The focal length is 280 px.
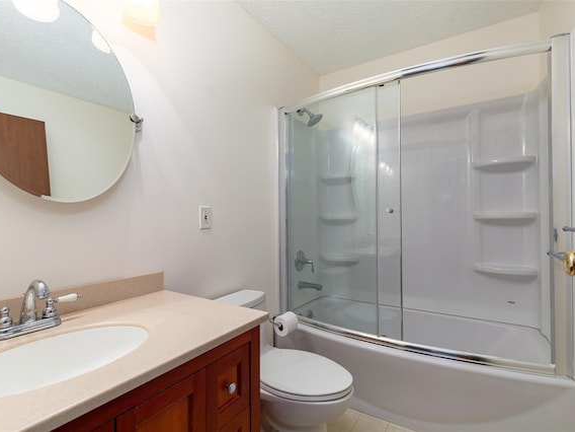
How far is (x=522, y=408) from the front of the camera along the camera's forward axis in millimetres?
1296

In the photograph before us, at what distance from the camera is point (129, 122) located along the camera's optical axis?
1109mm

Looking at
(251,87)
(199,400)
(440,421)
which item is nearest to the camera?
(199,400)

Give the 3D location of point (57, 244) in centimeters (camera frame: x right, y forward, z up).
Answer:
(-77, 91, -10)

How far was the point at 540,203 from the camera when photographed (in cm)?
188

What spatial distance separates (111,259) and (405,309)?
2093mm

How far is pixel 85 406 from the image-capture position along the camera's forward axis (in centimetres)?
47

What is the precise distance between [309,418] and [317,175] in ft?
5.07

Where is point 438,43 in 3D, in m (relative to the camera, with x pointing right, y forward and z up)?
(1.13, 2.15, 1.30)

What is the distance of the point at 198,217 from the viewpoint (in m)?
1.41

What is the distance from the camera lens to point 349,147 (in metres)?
2.04

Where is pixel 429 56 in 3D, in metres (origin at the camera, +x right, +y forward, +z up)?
(1.08, 2.18, 1.22)

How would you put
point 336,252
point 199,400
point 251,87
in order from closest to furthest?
point 199,400, point 251,87, point 336,252

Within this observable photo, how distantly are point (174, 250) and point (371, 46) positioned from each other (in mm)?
2042

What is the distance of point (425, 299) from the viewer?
2.23m

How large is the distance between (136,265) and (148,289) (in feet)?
0.37

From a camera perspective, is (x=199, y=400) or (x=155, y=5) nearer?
(x=199, y=400)

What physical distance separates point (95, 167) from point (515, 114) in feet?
8.17

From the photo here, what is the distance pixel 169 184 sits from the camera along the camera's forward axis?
4.19 ft

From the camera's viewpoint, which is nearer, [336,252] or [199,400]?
[199,400]

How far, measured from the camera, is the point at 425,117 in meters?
2.23

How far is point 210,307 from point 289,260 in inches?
44.8

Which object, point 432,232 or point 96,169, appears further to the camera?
point 432,232
